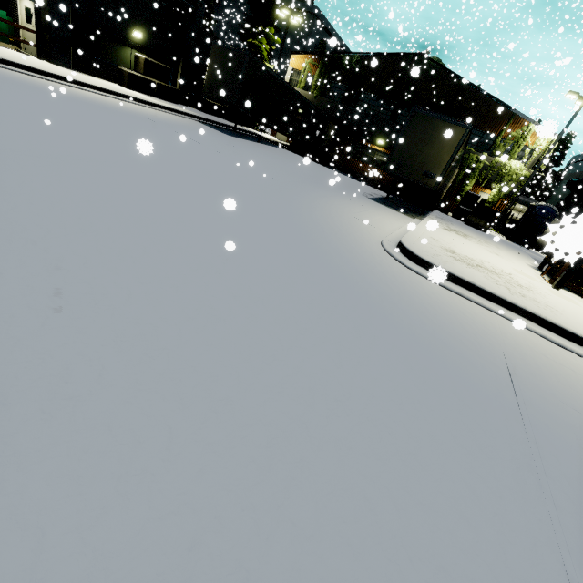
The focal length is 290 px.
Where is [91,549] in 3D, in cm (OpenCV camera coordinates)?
(-83, 107, 121)

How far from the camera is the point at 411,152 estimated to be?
43.7ft

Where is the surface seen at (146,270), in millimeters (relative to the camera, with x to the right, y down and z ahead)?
(-1505, -222, 3020)

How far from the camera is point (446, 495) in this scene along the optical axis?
2.01 metres

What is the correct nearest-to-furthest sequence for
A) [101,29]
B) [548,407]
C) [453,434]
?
1. [453,434]
2. [548,407]
3. [101,29]

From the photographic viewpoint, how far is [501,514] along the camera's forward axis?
202 cm

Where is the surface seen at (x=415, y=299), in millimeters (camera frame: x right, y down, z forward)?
(2118, 132, 4965)

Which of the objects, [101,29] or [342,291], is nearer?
[342,291]

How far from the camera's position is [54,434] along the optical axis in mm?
1514

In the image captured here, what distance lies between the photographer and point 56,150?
5137mm

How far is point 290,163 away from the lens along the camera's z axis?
1600cm

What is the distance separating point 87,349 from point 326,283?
9.87 ft

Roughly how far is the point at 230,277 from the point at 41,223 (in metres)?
2.05

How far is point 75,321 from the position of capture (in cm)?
217

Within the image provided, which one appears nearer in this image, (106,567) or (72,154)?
(106,567)

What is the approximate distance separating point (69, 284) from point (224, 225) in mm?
2703

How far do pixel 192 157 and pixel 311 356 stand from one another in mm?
8085

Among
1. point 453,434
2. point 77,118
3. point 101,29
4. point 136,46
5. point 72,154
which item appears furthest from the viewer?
point 136,46

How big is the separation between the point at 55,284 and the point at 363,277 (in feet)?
13.5

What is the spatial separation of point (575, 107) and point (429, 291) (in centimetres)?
1083

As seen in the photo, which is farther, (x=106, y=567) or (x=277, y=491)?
(x=277, y=491)

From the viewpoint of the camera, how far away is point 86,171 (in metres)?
4.80

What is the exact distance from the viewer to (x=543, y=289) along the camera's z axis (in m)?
8.42
